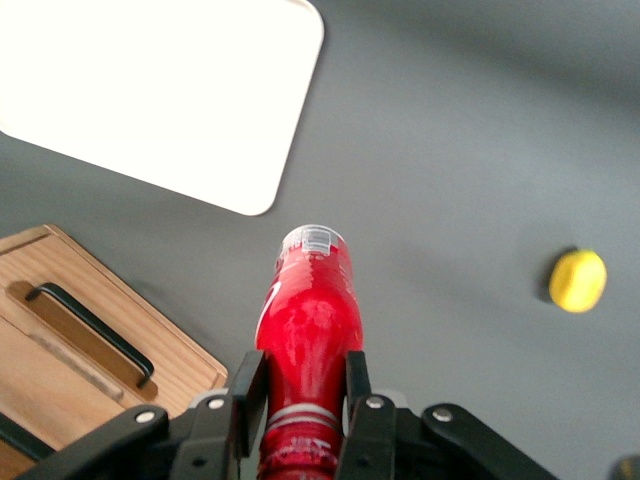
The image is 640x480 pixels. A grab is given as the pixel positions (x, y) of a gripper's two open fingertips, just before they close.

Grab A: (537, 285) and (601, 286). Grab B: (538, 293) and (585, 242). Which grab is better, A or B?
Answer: A

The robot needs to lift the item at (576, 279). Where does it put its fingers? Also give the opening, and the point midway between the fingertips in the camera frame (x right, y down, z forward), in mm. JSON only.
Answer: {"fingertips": [[551, 303], [600, 253]], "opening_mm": 90, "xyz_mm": [343, 53, 523]}

